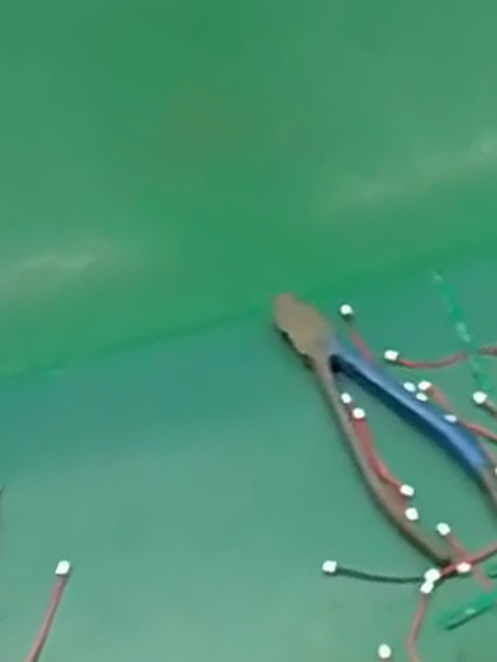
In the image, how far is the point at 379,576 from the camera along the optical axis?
408mm

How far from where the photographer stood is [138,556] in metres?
0.43

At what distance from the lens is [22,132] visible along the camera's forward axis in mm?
786

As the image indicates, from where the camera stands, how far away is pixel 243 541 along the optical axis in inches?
16.84

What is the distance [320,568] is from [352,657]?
1.53 inches

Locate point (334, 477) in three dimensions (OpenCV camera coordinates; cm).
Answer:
(3.6, 6.1, 43.9)

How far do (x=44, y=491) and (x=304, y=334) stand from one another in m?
0.13

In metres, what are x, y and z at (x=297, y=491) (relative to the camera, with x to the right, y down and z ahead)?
(0.020, 0.067, 0.438)

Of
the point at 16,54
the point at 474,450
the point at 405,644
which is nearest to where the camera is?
the point at 405,644

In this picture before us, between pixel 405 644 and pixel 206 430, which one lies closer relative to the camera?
pixel 405 644

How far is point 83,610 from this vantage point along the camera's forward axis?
42.1 centimetres

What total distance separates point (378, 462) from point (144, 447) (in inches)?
3.98

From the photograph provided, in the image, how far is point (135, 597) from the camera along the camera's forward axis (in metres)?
0.42

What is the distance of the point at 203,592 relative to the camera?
0.42 meters

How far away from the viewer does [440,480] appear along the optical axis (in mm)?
430

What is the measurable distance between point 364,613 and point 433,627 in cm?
2.7

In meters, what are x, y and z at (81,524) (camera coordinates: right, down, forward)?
(-0.068, 0.080, 0.440)

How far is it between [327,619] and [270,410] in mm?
99

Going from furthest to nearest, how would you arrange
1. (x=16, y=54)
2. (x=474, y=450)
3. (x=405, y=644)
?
(x=16, y=54), (x=474, y=450), (x=405, y=644)

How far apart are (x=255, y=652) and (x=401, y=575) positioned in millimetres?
64

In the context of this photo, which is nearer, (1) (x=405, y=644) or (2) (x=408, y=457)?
(1) (x=405, y=644)

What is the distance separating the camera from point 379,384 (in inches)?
18.01
